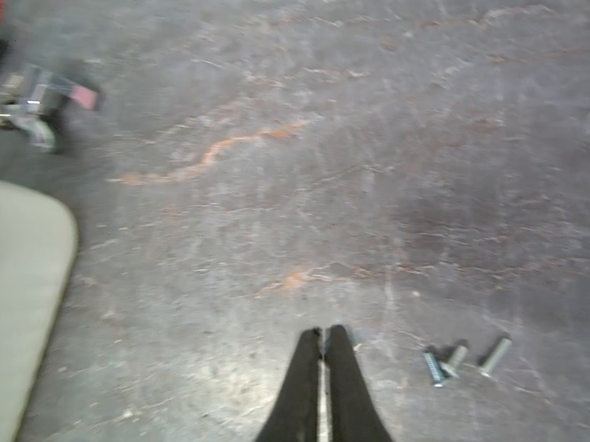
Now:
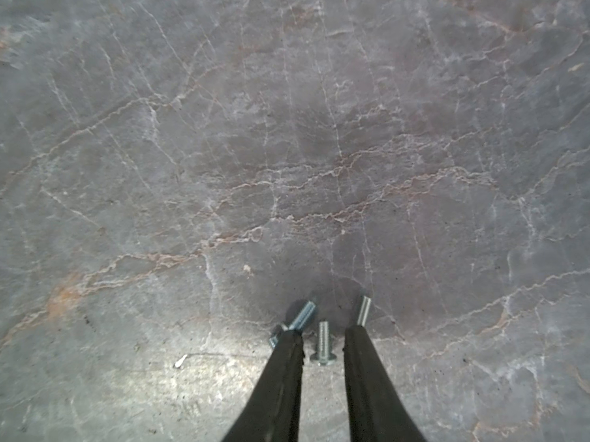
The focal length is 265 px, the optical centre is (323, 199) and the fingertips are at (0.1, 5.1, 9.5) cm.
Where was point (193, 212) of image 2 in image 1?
[385, 244]
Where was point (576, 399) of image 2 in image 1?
out of view
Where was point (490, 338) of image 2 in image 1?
out of view
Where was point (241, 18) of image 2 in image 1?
[440, 123]
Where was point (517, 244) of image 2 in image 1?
out of view
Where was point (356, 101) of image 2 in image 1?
[522, 189]
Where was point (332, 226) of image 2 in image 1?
[490, 280]
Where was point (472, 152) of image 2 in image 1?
out of view
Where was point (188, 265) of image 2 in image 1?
[375, 280]
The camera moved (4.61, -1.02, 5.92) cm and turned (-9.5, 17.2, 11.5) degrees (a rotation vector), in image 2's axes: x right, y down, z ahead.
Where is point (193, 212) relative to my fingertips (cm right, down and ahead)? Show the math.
In image 1: (385, 244)
Lens distortion: small
Corrected for the turn = (385, 244) rotated by (9.5, -17.2, -11.5) degrees = (307, 194)
Shift in x = 307 − 193 = 114 px
Pixels from centre = 307 − 323 = -16 px
Depth = (focal length × move right − pixels from centre × move ahead) / shift = (265 × 4.61 − (-16) × 5.92) / 114 = (1221.65 − (-94.72)) / 114 = 1316.37 / 114 = 11.5 cm
Right of the camera = (x − centre x) × depth / focal length = (193 − 323) × 11.5 / 265 = -5.6 cm
Down from the camera = (y − centre y) × depth / focal length = (212 − 199) × 11.5 / 265 = 0.6 cm
Offset = (right, down, depth) − fingertips = (-5.6, 0.6, 11.5) − (0.1, 5.1, 9.5) = (-5.7, -4.5, 2.0) cm
Is that point where the fingertips would close? no
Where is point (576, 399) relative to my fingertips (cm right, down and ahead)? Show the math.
In image 1: out of view, so can't triangulate
Depth ≈ 12.8 cm
Right of the camera ≈ 12.3 cm
Down from the camera ≈ 9.1 cm
Offset = (right, down, depth) − fingertips = (12.3, 9.1, 12.8) − (0.1, 5.1, 9.5) = (12.2, 4.0, 3.3) cm
Is that point where the fingertips would close? no
